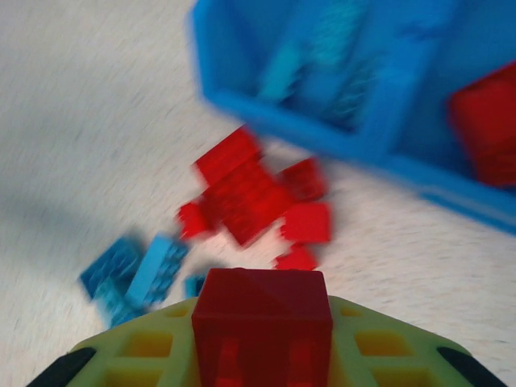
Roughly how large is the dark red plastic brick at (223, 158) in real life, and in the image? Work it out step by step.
Actual size: about 6.1 cm
Edges: (201, 173), (255, 139)
Size in the image = sqrt((255 - 201)^2 + (173 - 139)^2) = 64 px
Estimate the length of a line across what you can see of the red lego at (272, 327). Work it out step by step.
Actual size: about 3.1 cm
Edges: (193, 327), (331, 327)
Size in the image = 331 - 193 = 138 px
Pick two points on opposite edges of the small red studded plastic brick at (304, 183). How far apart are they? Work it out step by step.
Actual size: about 3.4 cm
Edges: (296, 164), (312, 200)
Size in the image = sqrt((312 - 296)^2 + (200 - 164)^2) = 39 px
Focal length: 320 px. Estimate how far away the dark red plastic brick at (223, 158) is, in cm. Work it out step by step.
Depth = focal length * actual size / size in the image = 320 * 6.1 / 64 = 30.5 cm
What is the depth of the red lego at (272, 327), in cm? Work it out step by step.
Depth = focal length * actual size / size in the image = 320 * 3.1 / 138 = 7.2 cm
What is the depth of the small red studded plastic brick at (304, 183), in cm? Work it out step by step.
Depth = focal length * actual size / size in the image = 320 * 3.4 / 39 = 27.9 cm
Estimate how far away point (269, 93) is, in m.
0.280
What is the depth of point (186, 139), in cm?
33.7
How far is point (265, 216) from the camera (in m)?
0.253
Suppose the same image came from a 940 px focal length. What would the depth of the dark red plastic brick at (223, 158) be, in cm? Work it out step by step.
Depth = focal length * actual size / size in the image = 940 * 6.1 / 64 = 89.6 cm
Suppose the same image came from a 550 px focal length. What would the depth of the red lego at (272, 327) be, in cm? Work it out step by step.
Depth = focal length * actual size / size in the image = 550 * 3.1 / 138 = 12.4 cm
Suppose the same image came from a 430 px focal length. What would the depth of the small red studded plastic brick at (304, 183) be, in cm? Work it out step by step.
Depth = focal length * actual size / size in the image = 430 * 3.4 / 39 = 37.5 cm
